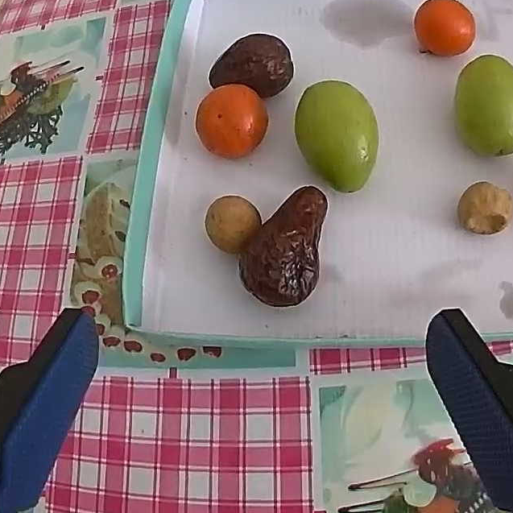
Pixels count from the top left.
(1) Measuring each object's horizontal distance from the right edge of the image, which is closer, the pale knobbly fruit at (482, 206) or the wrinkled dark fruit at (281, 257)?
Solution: the pale knobbly fruit
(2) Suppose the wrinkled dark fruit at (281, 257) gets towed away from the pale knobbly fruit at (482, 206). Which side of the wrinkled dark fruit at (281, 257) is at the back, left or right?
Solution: right
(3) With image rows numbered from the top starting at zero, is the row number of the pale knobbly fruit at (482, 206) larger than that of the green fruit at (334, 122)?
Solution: yes
